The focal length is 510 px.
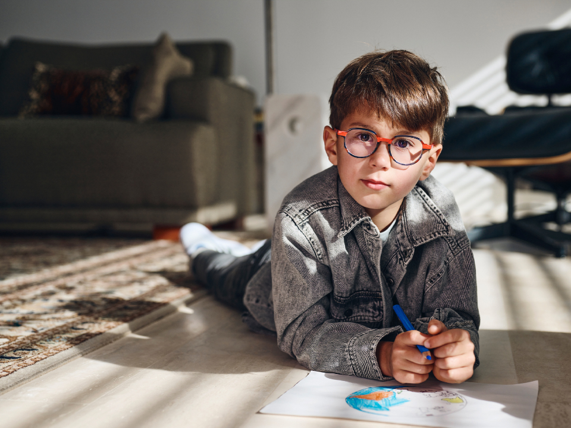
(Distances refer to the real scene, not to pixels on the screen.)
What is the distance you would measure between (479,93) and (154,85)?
1.75 metres

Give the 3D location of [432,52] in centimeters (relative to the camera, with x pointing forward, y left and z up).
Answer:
(281, -82, 90)

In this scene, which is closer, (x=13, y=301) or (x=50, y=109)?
(x=13, y=301)

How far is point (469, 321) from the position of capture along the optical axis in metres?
0.71

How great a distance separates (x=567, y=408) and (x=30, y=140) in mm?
2002

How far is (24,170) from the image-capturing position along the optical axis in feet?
6.59

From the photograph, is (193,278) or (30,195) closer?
(193,278)

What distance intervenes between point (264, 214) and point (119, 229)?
99cm

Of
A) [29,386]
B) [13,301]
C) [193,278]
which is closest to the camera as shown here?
[29,386]

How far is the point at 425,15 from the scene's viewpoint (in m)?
2.81

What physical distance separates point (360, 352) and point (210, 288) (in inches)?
22.8

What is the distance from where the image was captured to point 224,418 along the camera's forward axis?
560 mm

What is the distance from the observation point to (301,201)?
2.46ft

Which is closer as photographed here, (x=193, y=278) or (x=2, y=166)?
(x=193, y=278)

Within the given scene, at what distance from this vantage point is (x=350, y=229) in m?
0.72

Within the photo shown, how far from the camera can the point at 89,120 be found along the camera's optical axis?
6.61 feet

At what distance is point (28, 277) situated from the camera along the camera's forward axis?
52.4 inches

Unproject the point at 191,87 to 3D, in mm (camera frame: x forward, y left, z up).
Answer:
(2008, 374, 503)

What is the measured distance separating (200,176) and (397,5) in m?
1.68

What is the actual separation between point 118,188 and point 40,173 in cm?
32

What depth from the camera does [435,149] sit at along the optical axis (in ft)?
2.43

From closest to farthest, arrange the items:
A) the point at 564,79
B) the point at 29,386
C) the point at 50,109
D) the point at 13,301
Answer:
1. the point at 29,386
2. the point at 13,301
3. the point at 564,79
4. the point at 50,109

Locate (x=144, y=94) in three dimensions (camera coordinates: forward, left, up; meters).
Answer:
(2.03, 0.56, 0.48)
